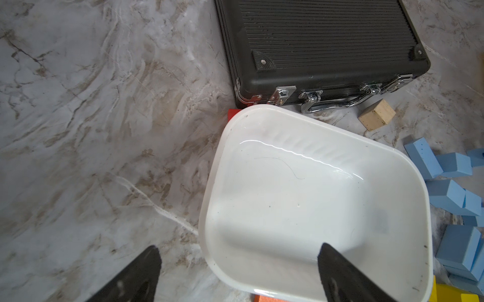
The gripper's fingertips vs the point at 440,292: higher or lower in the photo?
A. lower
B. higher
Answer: B.
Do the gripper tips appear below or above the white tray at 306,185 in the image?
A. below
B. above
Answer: A.
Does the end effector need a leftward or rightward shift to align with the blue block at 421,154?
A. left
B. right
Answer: B.
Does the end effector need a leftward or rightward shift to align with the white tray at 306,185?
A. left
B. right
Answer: B.
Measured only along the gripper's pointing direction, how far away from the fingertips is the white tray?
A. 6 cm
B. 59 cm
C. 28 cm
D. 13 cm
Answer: D.
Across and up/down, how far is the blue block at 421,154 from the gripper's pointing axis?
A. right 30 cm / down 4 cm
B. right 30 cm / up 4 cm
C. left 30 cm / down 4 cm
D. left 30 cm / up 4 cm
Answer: A.
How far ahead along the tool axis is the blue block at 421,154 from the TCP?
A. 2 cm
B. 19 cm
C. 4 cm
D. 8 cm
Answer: B.
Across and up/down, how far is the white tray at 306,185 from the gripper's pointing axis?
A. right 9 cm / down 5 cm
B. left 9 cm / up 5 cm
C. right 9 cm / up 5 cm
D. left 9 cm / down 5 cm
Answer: A.
